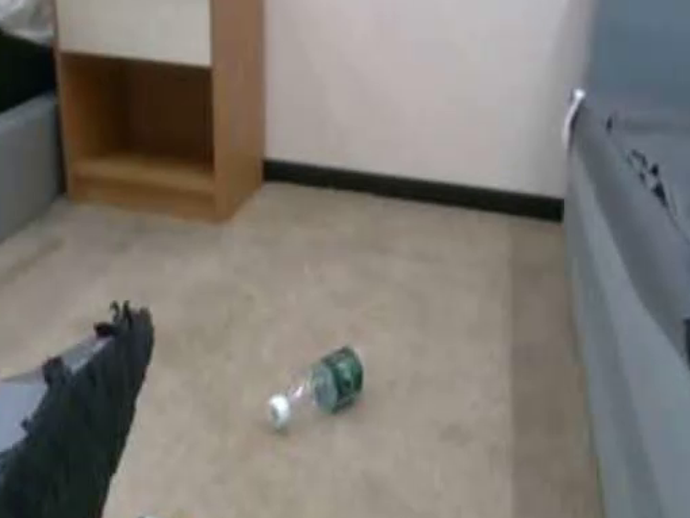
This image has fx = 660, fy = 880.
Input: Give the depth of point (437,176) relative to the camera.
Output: 5.9ft
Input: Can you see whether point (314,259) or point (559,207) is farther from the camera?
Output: point (559,207)
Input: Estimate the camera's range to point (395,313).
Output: 4.1ft
